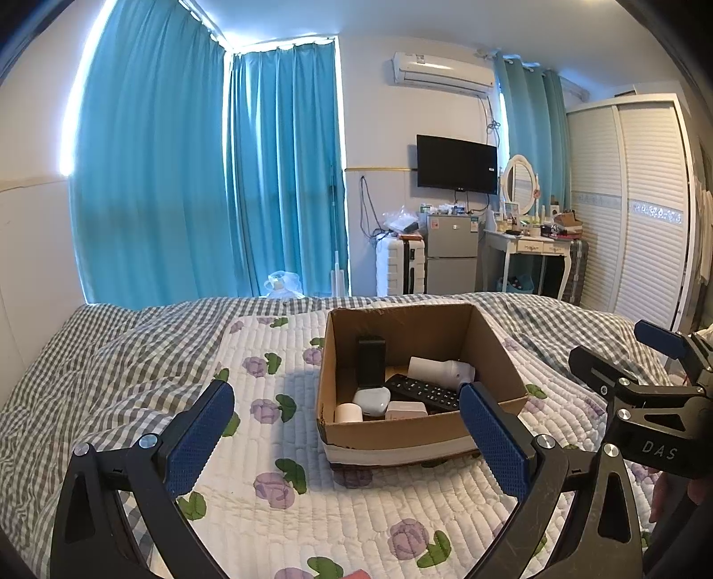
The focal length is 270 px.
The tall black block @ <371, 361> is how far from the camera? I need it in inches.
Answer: ~14.3 in
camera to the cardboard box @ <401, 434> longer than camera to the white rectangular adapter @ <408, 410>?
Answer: nope
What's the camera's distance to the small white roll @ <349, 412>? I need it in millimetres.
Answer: ~315 mm
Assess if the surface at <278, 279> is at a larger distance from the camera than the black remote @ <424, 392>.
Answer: yep
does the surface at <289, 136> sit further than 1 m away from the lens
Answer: yep
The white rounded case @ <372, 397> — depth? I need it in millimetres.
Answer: ~347 mm
